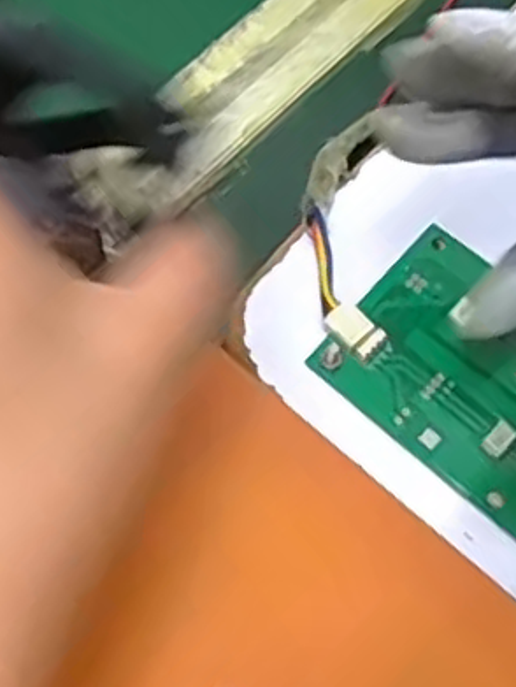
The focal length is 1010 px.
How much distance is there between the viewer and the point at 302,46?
15.24 inches

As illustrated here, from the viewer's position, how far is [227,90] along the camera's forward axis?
37.8cm

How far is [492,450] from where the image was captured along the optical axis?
0.989 feet

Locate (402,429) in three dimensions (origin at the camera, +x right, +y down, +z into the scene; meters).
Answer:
(0.043, 0.025, 0.310)

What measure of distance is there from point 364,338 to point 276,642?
0.09 metres

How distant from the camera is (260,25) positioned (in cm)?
39.3

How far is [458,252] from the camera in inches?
12.97

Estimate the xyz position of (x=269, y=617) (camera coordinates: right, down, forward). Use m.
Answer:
(0.003, 0.070, 0.280)

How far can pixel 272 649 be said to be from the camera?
0.913 ft

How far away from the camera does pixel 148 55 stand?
57.3cm

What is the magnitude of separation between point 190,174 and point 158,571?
149 mm

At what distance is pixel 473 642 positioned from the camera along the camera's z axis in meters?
0.28

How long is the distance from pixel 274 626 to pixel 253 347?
0.08 meters

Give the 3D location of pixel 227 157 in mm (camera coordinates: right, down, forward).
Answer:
(-11, -69, 371)

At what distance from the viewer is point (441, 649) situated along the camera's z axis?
0.28 m
